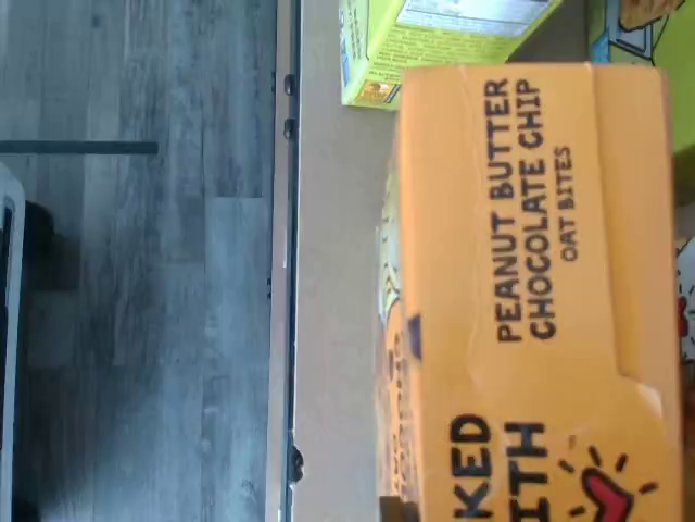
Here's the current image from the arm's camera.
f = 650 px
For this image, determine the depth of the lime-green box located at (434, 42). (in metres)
0.215 m

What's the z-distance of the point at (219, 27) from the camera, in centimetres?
101.8 cm

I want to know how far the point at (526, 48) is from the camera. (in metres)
0.290 m

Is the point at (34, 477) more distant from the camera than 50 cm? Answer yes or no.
yes

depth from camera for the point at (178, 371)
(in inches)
37.0 in

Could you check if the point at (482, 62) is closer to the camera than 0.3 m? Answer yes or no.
yes

